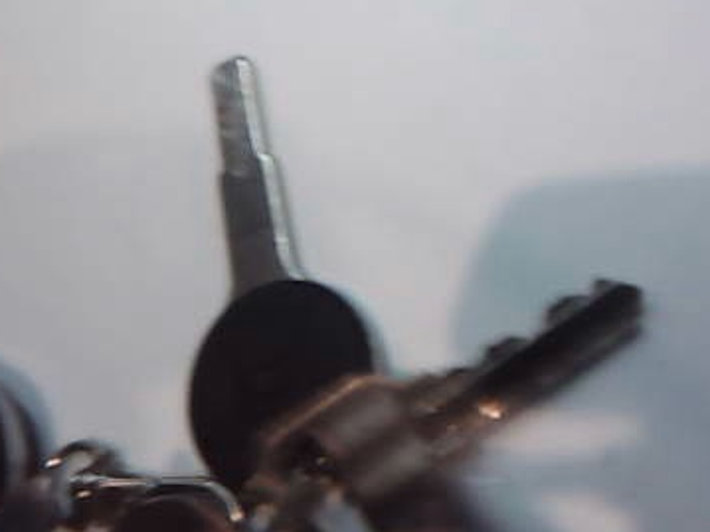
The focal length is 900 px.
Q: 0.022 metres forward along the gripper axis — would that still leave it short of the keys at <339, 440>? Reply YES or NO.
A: NO.
